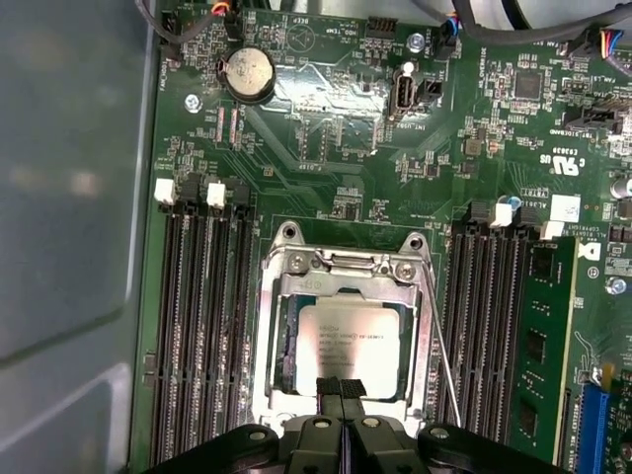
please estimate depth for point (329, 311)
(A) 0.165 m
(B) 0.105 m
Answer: (A)
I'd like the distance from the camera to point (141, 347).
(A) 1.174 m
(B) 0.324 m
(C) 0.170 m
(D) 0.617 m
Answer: (C)
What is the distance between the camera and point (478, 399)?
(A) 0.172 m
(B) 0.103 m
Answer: (A)
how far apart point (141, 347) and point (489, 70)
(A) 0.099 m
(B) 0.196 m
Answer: (B)
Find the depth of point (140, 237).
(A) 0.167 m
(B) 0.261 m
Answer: (A)
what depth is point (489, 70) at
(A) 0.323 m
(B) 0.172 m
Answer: (B)
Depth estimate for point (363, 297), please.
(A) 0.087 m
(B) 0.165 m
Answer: (B)
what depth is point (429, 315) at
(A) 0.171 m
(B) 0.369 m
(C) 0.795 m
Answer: (A)
